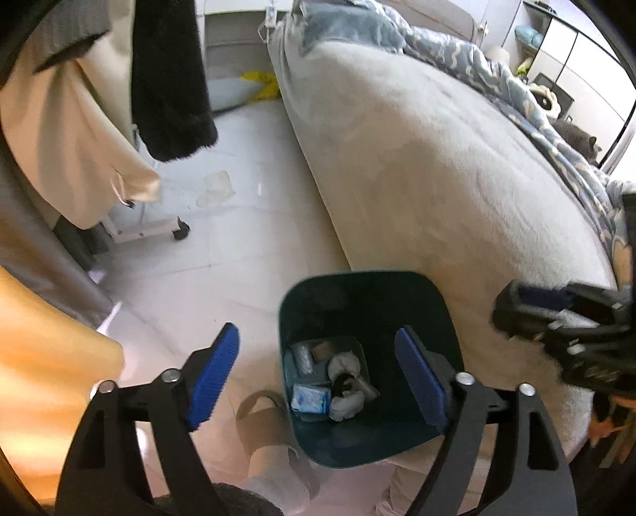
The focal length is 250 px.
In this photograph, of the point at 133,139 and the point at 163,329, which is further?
the point at 163,329

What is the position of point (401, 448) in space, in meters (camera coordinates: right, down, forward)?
(0.095, 0.207, 0.202)

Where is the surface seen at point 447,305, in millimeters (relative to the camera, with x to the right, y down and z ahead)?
(167, 54, 275)

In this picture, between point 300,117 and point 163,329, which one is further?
point 300,117

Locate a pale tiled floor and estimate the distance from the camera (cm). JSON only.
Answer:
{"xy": [247, 246], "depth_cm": 60.9}

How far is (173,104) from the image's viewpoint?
0.869ft

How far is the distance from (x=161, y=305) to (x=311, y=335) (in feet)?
1.17

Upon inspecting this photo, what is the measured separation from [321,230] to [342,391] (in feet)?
1.38

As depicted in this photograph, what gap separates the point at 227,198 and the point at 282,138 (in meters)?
0.38

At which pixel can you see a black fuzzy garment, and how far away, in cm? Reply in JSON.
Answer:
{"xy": [171, 79], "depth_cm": 23.2}

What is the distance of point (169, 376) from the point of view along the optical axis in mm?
67

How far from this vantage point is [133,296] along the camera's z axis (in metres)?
0.48

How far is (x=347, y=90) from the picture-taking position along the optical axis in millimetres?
443

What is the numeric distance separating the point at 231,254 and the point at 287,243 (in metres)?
0.15

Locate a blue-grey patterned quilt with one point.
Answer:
(528, 103)

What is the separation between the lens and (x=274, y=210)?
2.233 ft

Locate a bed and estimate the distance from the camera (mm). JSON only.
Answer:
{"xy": [456, 178], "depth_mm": 249}

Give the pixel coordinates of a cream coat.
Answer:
(67, 131)

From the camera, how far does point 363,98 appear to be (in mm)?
396

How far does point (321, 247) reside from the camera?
2.104 ft

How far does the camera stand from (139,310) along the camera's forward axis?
469 millimetres

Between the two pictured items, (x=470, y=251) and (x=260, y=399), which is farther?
(x=260, y=399)
